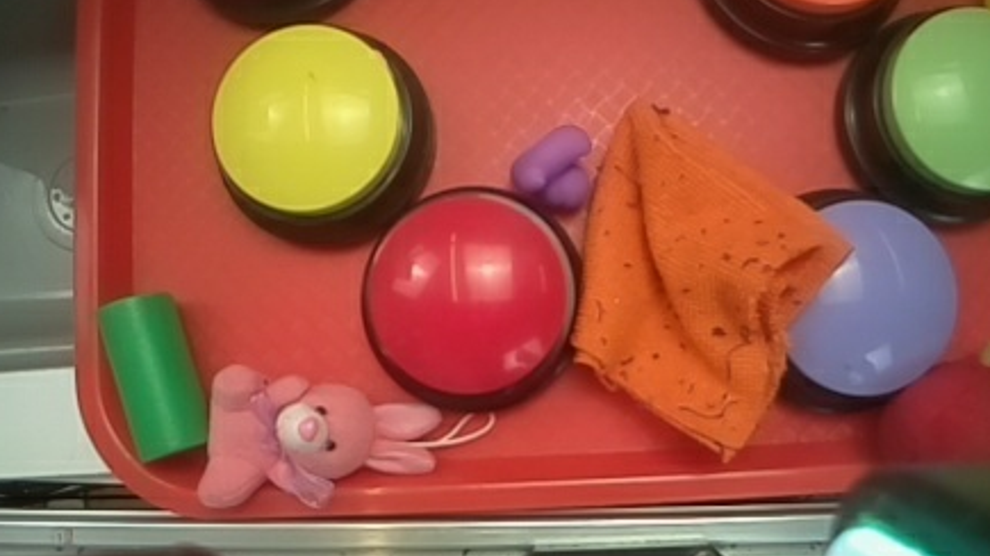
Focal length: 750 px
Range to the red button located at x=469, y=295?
Around 26.5 cm

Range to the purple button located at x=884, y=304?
Around 26.1 cm

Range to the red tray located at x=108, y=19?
Around 29.5 cm

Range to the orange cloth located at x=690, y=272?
Around 25.7 cm

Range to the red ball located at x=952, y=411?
Around 24.9 cm

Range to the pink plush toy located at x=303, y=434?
Around 26.6 cm

